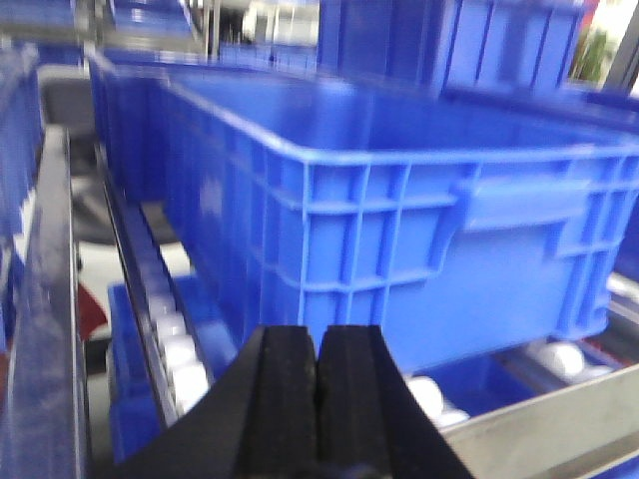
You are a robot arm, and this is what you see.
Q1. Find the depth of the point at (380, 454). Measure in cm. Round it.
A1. 7 centimetres.

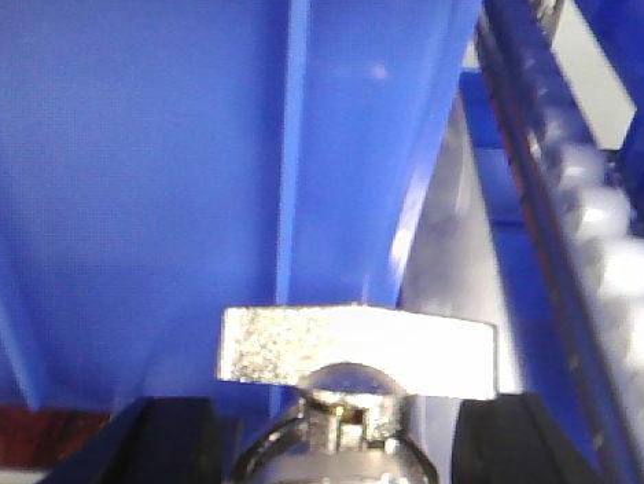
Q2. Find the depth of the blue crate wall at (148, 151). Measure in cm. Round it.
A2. 16 centimetres.

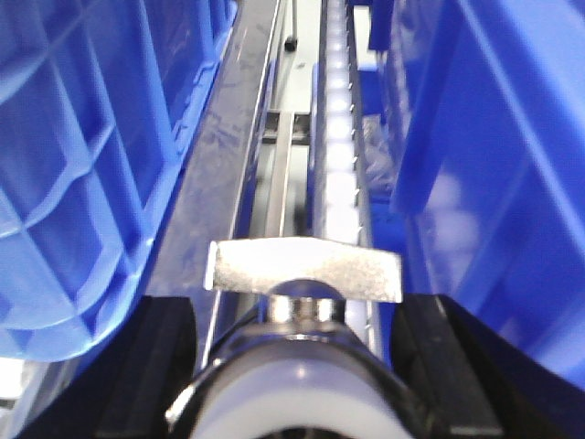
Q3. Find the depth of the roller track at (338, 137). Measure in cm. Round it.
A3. 38 centimetres.

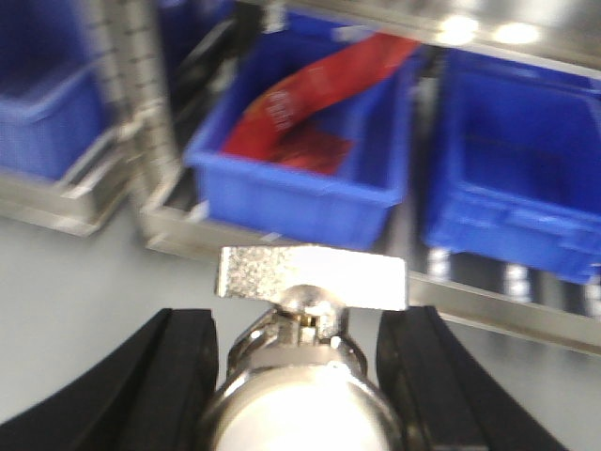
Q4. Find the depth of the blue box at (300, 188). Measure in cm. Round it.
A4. 78 centimetres.

